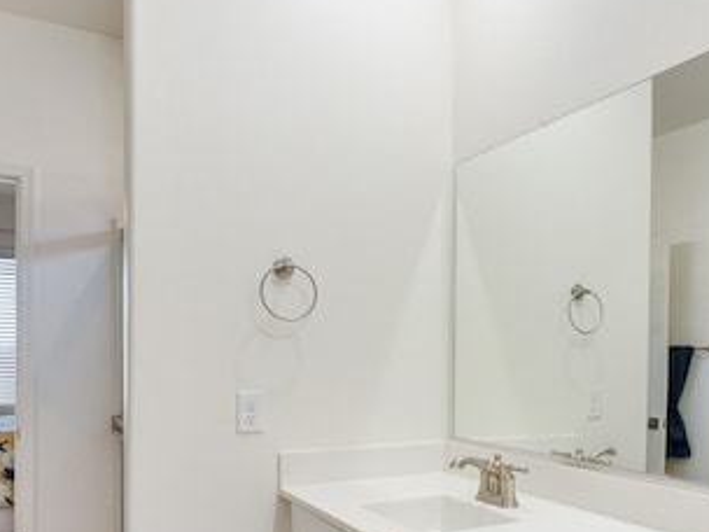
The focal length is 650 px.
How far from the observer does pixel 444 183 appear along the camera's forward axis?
2.25m

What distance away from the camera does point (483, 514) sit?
1626 mm

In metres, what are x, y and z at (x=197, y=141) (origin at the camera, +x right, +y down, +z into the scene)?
(-0.41, -0.32, 1.92)

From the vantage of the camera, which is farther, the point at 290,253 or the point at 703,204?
the point at 290,253

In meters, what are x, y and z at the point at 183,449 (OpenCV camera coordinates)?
(-0.45, 0.50, 1.78)

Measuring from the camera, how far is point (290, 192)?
2005 millimetres

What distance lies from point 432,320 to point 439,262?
200mm

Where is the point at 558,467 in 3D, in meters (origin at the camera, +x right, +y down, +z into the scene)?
(0.56, 0.55, 1.67)

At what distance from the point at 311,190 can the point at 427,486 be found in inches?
37.6

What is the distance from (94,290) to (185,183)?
1.63 metres

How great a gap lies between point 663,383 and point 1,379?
601 centimetres

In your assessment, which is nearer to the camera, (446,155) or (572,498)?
(572,498)

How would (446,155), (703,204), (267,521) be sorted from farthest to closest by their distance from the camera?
1. (446,155)
2. (267,521)
3. (703,204)

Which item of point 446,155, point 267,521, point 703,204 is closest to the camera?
point 703,204

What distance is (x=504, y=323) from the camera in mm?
2025

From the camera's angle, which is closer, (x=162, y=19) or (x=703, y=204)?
(x=703, y=204)

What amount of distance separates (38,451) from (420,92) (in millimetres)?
2297

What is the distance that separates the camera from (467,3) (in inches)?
89.0

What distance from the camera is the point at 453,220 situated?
2231 millimetres

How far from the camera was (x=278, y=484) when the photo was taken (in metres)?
1.86

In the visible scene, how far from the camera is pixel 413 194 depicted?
2193 millimetres

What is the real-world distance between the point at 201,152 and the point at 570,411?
124cm

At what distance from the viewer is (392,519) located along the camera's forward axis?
1702 mm
